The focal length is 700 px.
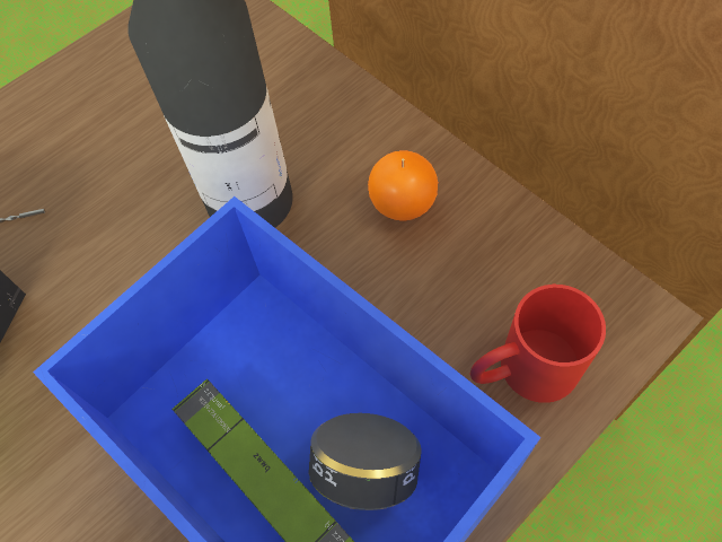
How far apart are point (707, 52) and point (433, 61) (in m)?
0.429

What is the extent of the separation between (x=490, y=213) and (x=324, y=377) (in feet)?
0.759

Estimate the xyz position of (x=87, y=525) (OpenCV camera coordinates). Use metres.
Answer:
(-0.223, 0.207, 0.567)

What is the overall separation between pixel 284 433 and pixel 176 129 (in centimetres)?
26.6

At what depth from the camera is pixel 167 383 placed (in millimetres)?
619

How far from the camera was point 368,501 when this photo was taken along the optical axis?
0.502m

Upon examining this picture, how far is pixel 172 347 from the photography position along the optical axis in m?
0.620

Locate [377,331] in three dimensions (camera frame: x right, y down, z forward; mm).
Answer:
(12, 46, 527)

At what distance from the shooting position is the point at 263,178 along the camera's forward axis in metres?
0.625

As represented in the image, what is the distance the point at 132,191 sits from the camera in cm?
72.5

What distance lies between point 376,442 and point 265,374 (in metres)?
0.135

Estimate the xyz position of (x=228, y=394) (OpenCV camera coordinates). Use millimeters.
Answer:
(-116, 108, 611)

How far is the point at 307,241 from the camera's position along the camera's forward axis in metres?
0.685

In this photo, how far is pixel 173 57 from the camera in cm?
48.4

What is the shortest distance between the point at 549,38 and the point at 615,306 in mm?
356

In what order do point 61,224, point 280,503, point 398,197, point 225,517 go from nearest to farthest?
point 280,503
point 225,517
point 398,197
point 61,224

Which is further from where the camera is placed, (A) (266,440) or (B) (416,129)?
(B) (416,129)

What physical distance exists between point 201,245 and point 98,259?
182mm

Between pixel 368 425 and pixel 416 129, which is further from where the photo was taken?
pixel 416 129

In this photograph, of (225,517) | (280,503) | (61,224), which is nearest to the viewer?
(280,503)

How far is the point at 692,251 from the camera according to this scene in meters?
0.874

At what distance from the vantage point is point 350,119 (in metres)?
0.755
